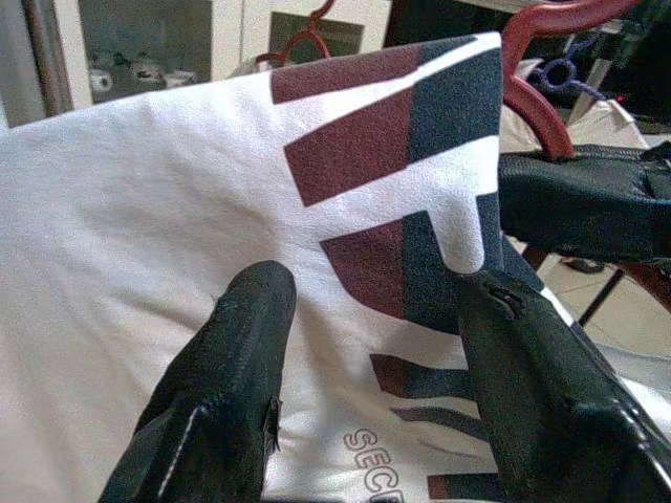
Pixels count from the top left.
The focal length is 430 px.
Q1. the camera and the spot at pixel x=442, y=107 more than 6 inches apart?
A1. no

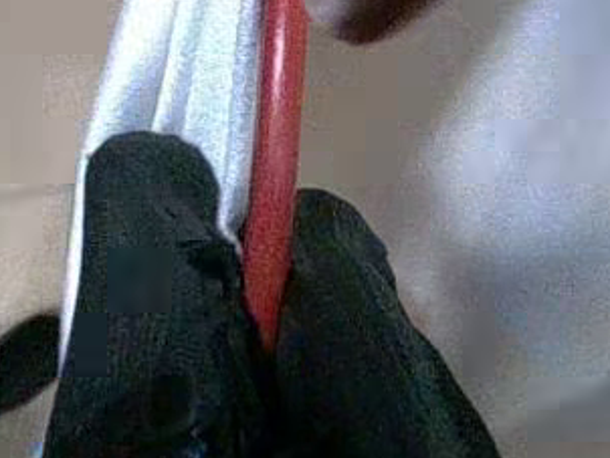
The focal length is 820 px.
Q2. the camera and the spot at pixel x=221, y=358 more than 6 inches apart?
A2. no

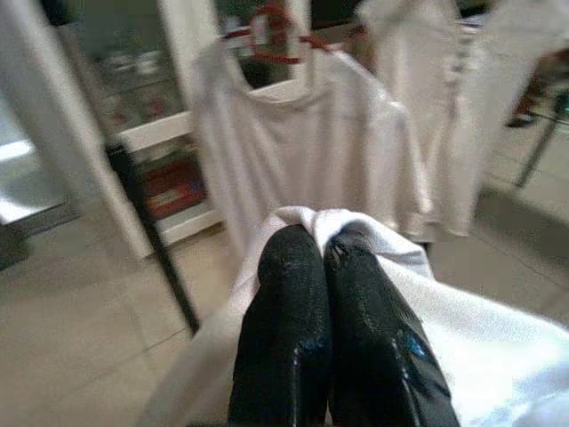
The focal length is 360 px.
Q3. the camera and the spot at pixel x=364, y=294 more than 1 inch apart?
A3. yes

